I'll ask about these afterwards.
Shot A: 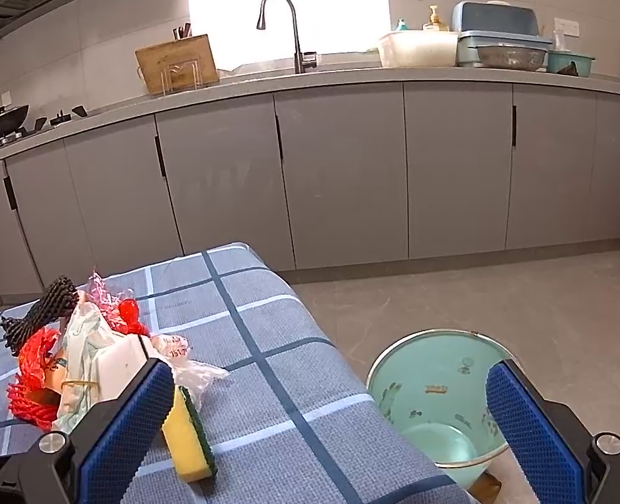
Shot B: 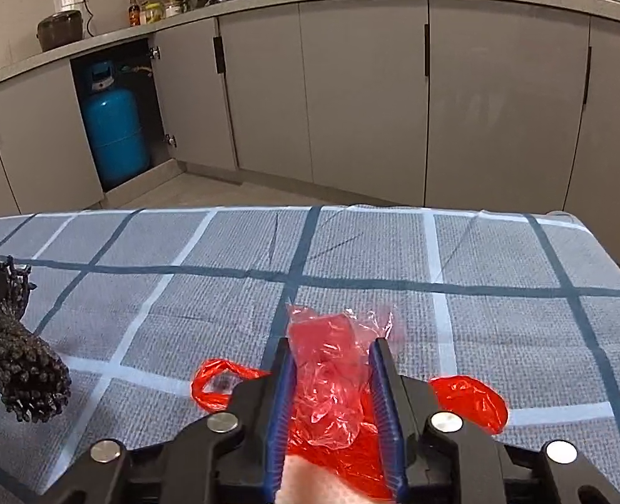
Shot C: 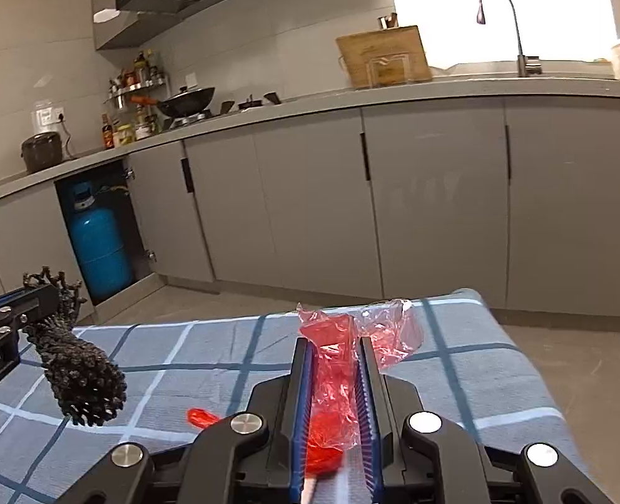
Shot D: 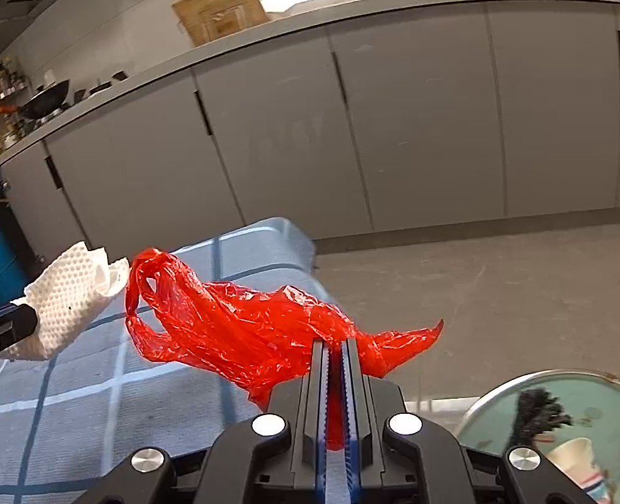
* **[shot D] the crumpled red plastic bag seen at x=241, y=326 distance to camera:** 13.8 cm
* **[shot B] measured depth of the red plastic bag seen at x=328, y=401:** 13.2 cm
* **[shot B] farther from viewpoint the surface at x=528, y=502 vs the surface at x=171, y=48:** The surface at x=171, y=48
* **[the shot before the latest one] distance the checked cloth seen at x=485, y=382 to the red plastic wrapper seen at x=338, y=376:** 24.2 cm
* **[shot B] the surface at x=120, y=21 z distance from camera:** 172.0 cm
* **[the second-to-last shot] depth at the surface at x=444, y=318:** 42.3 cm
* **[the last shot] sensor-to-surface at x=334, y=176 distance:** 113.5 cm
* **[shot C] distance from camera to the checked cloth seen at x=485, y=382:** 31.3 cm
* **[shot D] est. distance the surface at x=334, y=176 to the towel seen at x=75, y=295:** 100.6 cm
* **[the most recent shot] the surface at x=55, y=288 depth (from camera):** 18.6 cm
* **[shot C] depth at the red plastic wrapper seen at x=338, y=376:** 13.6 cm
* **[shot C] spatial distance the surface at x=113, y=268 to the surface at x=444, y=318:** 181.6 cm
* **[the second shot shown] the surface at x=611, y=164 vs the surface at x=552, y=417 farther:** The surface at x=611, y=164
